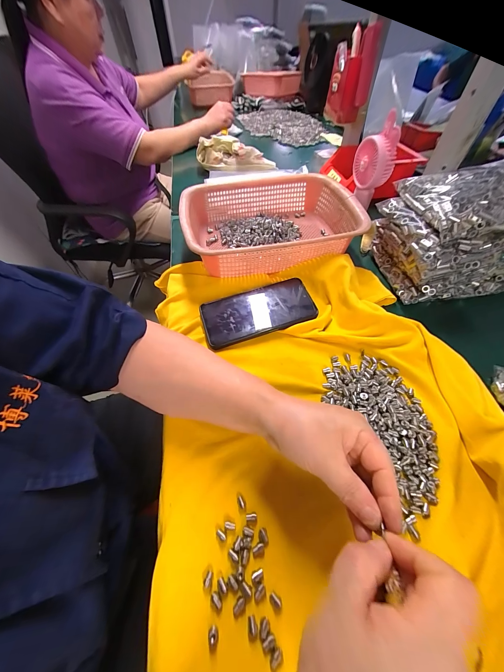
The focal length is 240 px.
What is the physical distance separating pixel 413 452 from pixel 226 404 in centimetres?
20.4

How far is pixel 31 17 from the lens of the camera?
58.8cm

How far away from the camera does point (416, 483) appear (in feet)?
0.792

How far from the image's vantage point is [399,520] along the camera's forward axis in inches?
6.25

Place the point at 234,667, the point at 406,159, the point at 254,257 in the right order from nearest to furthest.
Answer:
1. the point at 234,667
2. the point at 254,257
3. the point at 406,159

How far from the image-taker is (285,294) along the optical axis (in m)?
0.365

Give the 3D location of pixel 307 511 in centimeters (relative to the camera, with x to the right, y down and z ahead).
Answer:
(5.1, 16.3, 22.4)

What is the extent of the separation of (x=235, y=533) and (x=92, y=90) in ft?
3.368

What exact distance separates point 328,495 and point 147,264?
1426 mm

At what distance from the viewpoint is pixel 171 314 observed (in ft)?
1.216

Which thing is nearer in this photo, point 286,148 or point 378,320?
point 378,320

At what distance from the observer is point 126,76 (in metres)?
0.852

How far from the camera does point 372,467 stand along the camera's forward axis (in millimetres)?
179

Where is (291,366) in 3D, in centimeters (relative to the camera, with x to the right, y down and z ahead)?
(5.2, 4.0, 32.0)

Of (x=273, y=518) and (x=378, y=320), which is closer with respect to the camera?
(x=273, y=518)

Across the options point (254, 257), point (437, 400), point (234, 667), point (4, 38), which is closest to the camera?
point (234, 667)

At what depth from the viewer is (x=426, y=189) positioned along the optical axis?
0.334m

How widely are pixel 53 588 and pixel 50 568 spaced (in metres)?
0.012

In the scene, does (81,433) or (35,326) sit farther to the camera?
(81,433)

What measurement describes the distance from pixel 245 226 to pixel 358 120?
1.201 feet

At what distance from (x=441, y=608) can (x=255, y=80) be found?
144.0cm

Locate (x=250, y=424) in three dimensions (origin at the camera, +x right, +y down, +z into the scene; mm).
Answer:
(-1, 81, 222)

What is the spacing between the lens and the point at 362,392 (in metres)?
0.288
